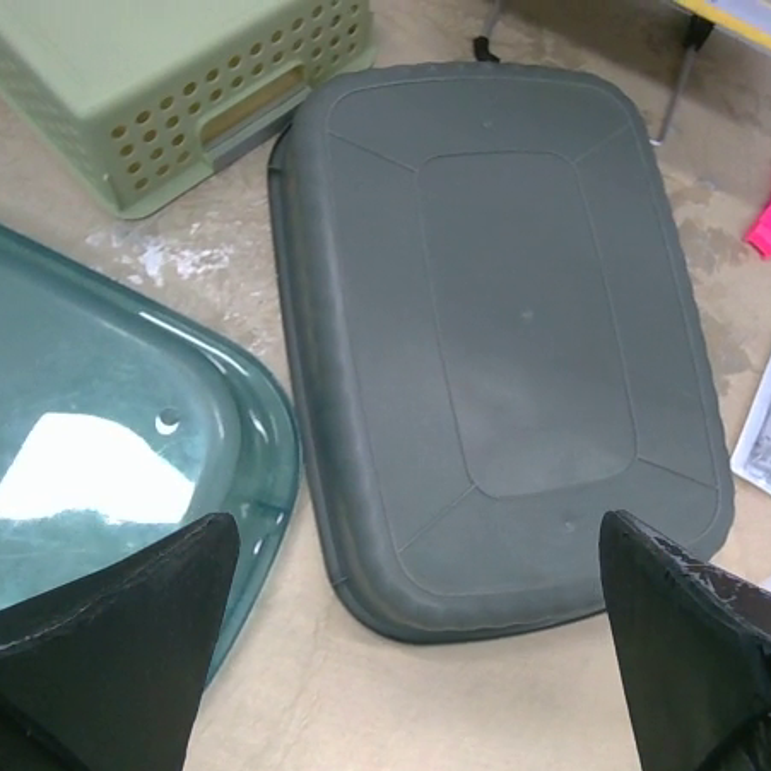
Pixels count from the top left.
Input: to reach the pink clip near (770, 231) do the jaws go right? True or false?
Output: true
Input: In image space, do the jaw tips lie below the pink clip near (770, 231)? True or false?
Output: True.
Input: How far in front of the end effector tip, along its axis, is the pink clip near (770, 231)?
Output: Close to 13.6 in.
